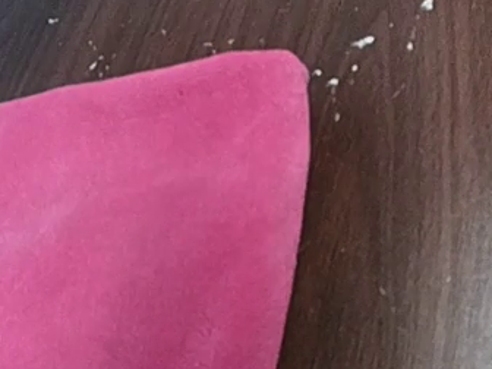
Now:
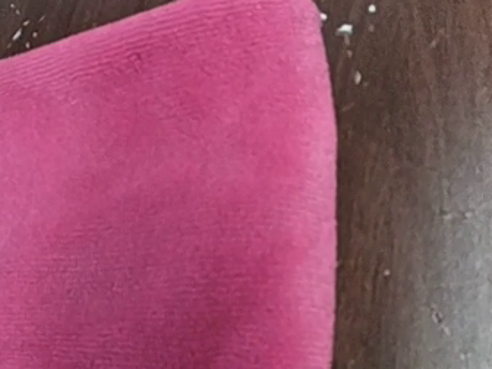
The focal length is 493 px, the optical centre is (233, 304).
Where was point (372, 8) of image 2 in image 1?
[355, 67]
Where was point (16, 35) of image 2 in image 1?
[92, 66]
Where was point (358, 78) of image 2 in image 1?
[337, 117]
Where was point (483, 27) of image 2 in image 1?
[435, 82]
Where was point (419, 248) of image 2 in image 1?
[367, 234]
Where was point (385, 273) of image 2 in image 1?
[341, 250]
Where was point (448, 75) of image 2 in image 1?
[403, 117]
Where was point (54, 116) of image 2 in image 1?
[120, 126]
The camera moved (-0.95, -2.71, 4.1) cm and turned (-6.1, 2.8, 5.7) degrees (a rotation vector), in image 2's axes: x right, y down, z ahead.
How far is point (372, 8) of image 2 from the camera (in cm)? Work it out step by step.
Same point in image 1: (355, 67)
Lens distortion: too large to triangulate
Estimated depth: about 10.7 cm
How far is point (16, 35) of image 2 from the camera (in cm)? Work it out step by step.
Same point in image 1: (92, 66)
Lens distortion: too large to triangulate
Estimated depth: about 13.6 cm
